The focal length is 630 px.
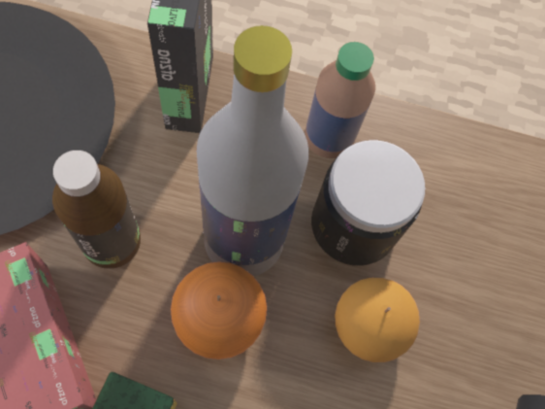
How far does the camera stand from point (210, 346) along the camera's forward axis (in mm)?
502

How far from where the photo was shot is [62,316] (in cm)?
53.8

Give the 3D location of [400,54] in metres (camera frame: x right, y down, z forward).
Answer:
(0.374, -0.439, 1.839)

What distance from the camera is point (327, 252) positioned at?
587 millimetres

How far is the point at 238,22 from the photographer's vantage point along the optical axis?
183.9 cm

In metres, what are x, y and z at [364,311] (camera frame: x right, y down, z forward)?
(0.075, 0.087, 0.516)

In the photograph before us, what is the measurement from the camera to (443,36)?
1.88m

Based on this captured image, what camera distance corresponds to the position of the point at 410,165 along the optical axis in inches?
20.53

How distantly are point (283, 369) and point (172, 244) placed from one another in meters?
0.15

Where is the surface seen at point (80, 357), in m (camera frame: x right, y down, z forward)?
(-0.165, 0.131, 0.546)

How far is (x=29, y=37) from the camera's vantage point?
65.0 centimetres

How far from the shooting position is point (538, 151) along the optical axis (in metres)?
0.66

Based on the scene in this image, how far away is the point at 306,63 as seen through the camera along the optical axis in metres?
1.80
